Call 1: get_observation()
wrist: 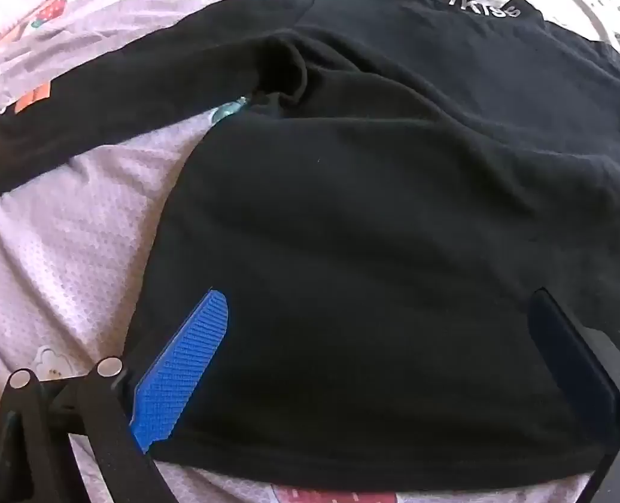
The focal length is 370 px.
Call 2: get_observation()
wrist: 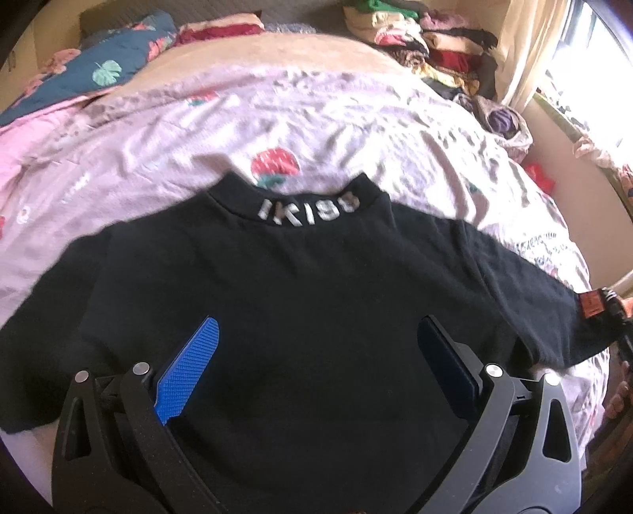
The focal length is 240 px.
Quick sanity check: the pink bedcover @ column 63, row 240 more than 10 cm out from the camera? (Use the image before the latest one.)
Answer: yes
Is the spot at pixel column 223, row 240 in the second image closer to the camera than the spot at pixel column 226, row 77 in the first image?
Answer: yes
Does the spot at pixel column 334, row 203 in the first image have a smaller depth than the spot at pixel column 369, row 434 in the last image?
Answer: no
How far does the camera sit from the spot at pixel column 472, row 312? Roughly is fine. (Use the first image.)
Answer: about 16 cm
